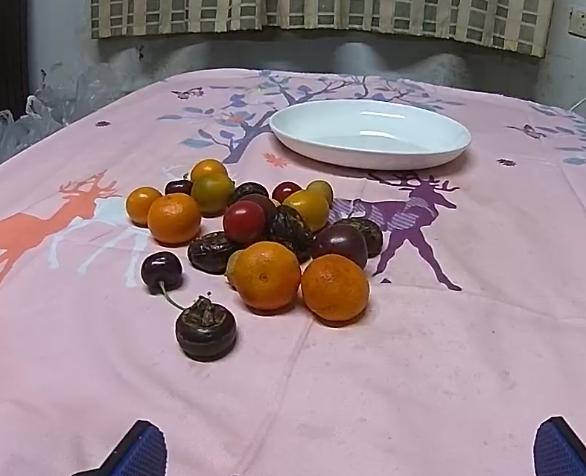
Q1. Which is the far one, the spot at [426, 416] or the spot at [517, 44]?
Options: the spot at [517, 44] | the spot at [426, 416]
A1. the spot at [517, 44]

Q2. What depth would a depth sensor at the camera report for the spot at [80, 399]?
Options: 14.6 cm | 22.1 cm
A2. 22.1 cm

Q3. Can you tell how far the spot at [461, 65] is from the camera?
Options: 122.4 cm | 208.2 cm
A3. 122.4 cm

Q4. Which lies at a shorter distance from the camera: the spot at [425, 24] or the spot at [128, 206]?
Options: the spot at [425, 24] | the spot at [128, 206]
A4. the spot at [128, 206]

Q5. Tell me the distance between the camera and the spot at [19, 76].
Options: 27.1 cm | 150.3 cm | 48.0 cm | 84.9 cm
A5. 150.3 cm

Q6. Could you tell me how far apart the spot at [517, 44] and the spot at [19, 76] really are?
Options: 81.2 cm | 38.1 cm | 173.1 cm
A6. 173.1 cm

